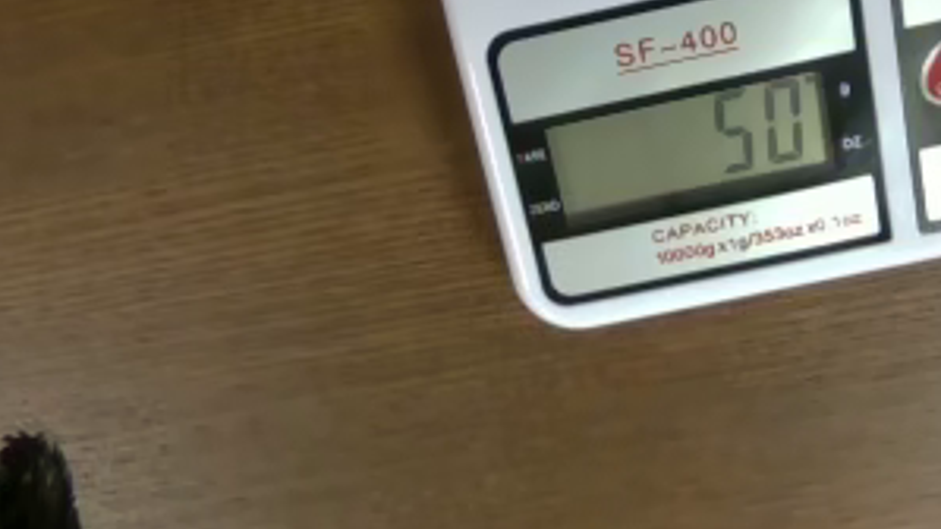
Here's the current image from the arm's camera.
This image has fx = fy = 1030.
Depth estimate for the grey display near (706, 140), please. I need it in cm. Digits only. 19.3
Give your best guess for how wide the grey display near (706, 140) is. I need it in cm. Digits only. 1.8
